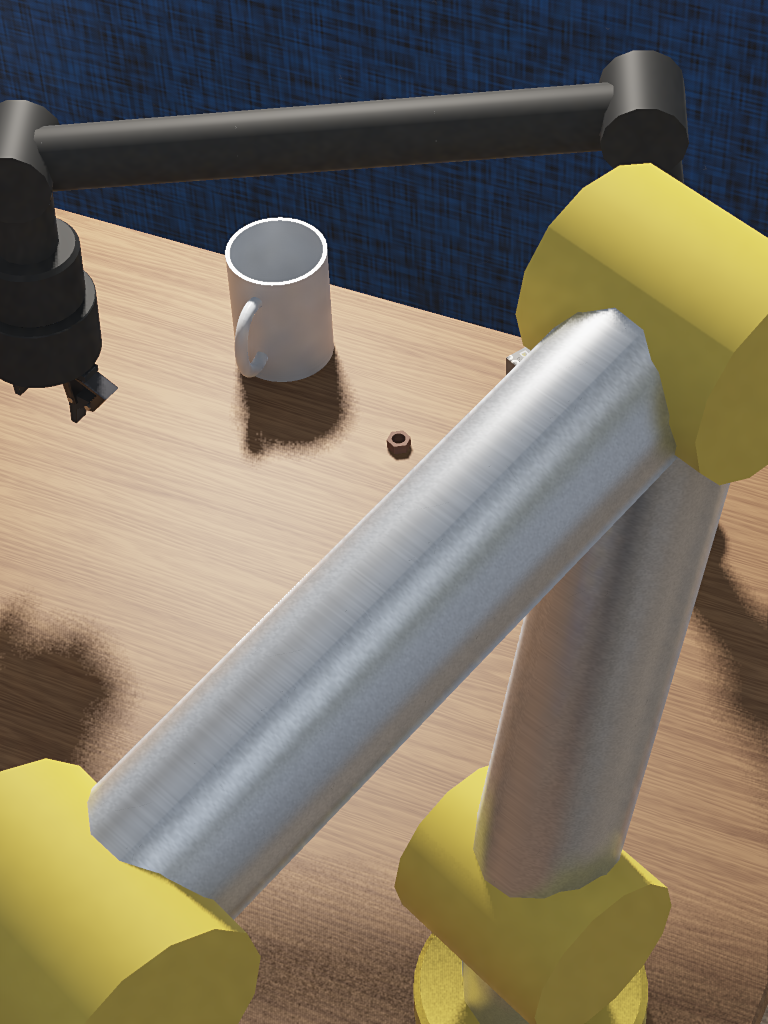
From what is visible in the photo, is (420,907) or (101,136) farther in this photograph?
(101,136)

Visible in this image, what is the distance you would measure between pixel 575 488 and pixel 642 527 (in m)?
0.102

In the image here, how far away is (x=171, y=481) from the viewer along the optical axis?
180.5 centimetres

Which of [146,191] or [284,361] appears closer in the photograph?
[284,361]

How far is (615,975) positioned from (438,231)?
3.582ft

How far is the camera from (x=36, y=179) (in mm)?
1512

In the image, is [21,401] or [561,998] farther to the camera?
[21,401]

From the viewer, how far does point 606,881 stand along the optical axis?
1.331 m

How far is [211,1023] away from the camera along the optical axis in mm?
1023

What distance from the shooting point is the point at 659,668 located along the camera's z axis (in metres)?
1.235

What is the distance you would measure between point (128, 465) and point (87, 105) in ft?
2.328

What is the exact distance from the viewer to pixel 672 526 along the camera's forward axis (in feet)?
3.825

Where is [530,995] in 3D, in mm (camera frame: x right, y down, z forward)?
(82, 270, 1330)

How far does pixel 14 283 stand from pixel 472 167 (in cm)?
77.2

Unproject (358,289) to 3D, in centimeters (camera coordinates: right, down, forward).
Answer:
(-2.6, -22.7, 243.2)

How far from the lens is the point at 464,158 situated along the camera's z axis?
4.918 feet

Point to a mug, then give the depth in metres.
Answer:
[280,312], 1.819 metres

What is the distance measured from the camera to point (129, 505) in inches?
70.45
